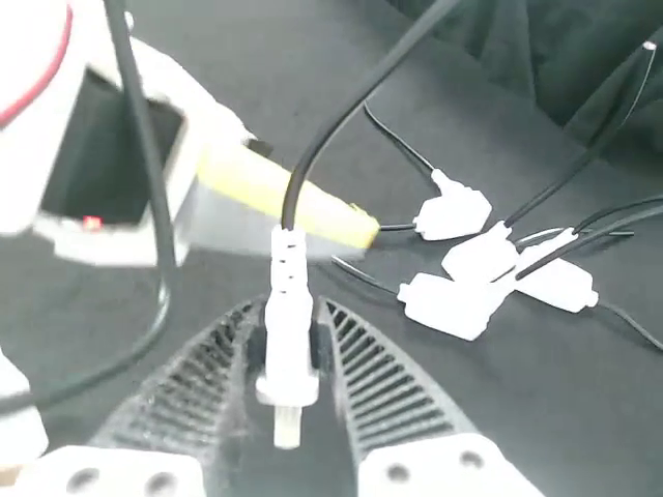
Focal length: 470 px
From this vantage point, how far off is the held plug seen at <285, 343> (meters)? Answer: roughly 0.118 m
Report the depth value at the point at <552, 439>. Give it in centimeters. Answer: roughly 27.8 cm
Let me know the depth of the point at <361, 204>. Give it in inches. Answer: roughly 14.4 in
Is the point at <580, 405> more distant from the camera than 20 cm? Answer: yes
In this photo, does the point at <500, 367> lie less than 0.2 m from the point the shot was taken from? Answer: no
